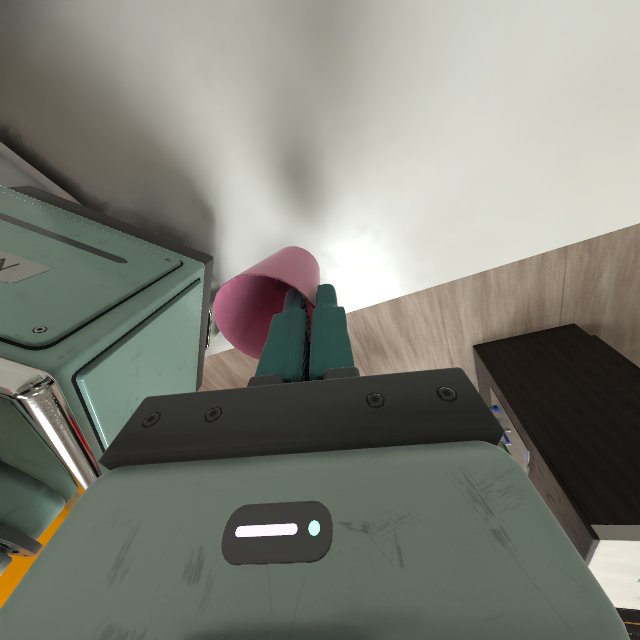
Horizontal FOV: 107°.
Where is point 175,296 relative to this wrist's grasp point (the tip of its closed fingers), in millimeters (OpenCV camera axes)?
(-120, -10, 49)

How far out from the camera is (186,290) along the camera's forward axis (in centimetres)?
21.4

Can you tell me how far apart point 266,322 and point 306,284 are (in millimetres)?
60

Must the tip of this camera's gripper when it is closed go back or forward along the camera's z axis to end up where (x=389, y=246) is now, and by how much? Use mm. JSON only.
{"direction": "forward", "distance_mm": 127}

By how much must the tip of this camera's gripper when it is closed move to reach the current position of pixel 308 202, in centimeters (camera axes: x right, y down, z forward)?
(-0.9, -12.2, 11.0)

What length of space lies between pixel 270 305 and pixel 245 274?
7.3cm

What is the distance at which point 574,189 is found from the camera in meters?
0.228

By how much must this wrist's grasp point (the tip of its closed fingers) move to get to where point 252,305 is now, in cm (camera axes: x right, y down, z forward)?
(-4.8, -0.1, 2.7)

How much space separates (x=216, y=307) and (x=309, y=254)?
0.086 metres

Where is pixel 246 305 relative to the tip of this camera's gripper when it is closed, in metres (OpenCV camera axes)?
(-0.050, -0.001, 0.020)

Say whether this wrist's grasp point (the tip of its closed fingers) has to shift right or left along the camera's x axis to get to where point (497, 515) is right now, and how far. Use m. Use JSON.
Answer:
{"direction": "right", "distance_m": 0.033}

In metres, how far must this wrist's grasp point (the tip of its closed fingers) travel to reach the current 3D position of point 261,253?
0.185

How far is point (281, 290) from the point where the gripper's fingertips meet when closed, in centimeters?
7.0

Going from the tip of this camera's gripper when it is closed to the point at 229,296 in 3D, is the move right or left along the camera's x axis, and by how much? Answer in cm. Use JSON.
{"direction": "left", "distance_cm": 5.4}

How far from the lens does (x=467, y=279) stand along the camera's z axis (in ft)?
3.800

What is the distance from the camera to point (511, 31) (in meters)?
0.178

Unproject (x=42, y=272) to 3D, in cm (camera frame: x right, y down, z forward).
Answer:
(-18.3, -3.1, 15.4)

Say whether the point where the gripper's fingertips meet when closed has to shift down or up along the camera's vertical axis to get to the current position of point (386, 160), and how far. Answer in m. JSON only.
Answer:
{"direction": "up", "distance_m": 0.149}

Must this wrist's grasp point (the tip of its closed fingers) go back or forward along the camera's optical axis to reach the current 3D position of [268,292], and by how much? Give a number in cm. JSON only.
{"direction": "forward", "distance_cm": 4.6}

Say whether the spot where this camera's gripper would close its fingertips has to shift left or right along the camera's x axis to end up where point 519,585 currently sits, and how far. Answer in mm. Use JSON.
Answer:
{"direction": "right", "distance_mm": 32}
